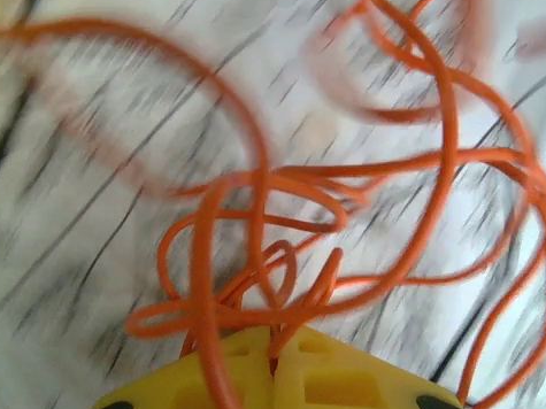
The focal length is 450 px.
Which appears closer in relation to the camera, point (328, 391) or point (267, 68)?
point (328, 391)

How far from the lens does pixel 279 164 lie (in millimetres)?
98

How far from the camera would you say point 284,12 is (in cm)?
9.7

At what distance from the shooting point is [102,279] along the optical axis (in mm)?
90

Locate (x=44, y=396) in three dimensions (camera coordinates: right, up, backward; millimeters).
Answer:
(-45, -38, -89)

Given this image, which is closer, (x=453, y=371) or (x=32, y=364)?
(x=32, y=364)

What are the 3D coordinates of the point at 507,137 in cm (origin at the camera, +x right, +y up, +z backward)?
(5.8, 1.7, -11.0)

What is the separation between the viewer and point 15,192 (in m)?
0.09

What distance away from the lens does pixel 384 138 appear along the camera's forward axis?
0.338 feet

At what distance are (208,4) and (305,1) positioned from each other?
0.02 m

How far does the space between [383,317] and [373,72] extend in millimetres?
56

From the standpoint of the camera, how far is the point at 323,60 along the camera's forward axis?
99 mm

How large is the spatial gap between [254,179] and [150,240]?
0.03 meters

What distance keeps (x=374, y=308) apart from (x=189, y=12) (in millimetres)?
77

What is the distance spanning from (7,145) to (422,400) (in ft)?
0.28

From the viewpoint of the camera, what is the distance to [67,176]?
0.290 ft

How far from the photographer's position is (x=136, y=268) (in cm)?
9.2

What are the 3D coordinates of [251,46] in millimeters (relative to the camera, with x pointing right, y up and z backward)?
(-5, 34, -95)

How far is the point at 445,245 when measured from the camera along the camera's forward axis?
0.11 m

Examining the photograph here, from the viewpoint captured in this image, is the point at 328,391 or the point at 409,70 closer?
the point at 328,391
